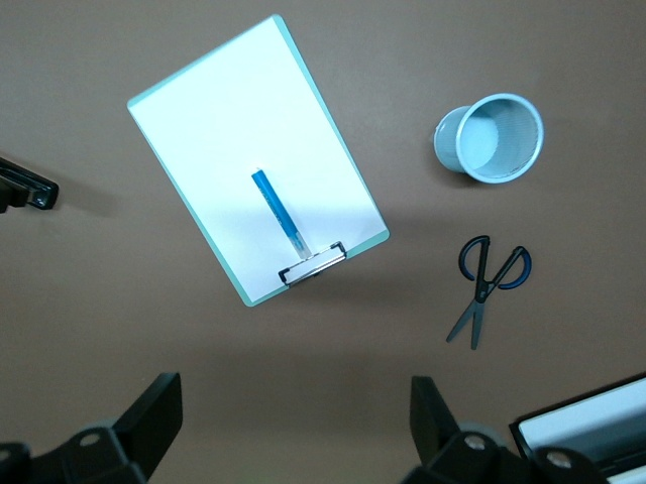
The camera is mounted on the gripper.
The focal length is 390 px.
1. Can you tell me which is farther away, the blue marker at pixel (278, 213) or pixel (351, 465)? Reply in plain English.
Measured from the camera, the farther of the blue marker at pixel (278, 213) and pixel (351, 465) is pixel (351, 465).
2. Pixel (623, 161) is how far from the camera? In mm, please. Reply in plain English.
The distance from the camera to pixel (623, 161) comes out to 493 mm.
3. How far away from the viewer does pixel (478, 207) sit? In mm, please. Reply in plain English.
In camera coordinates, pixel (478, 207) has a depth of 510 mm.
